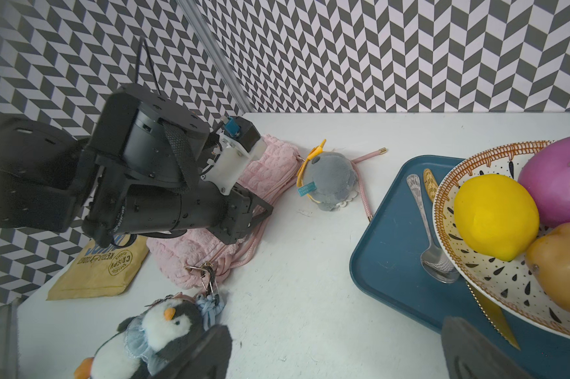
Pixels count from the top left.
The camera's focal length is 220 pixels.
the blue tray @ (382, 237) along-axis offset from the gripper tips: 17.1 cm.
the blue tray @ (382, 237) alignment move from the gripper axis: Right 8.3 cm; down 7.6 cm.
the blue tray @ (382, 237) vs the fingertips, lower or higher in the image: Higher.
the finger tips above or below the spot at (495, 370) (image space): Above.
